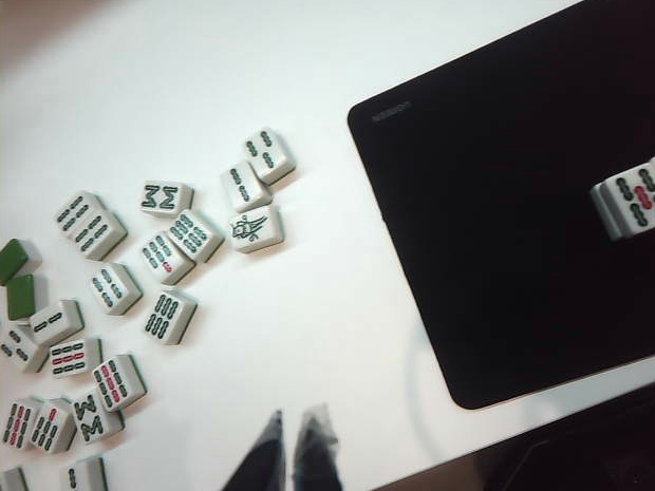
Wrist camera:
What's the z-distance of the point at (192, 168) from the camera? Measure in inches. No need to be exact. -> Close to 20 in.
how far the point at (192, 168) from the point at (207, 428)
Measure in inches. No need to be exact. -> About 10 in, straight-line.
Check whether the distance from the camera to the point at (363, 266) is below 30 in. Reply YES or NO. -> YES
How far do you reckon the point at (357, 102) is from the point at (363, 266)? Measure in inches. No need to be exact. -> My estimate is 6 in.
Range to the point at (361, 169)? Measure in inches. No need to be exact. -> 18 in.
